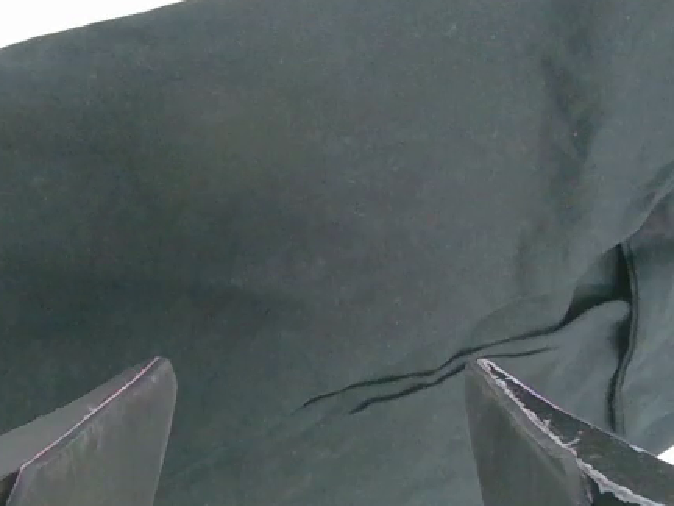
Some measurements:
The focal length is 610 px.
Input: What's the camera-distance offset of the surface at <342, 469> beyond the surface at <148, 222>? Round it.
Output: 5 centimeters
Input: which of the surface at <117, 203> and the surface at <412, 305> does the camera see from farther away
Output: the surface at <412, 305>
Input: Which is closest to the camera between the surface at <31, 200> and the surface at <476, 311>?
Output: the surface at <31, 200>
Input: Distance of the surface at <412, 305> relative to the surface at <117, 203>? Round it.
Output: 10 centimeters
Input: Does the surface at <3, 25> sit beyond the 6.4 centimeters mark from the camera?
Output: yes
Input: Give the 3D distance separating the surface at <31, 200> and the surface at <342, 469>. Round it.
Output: 14 centimeters
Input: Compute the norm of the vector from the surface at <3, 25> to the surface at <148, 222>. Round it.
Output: 6 centimeters
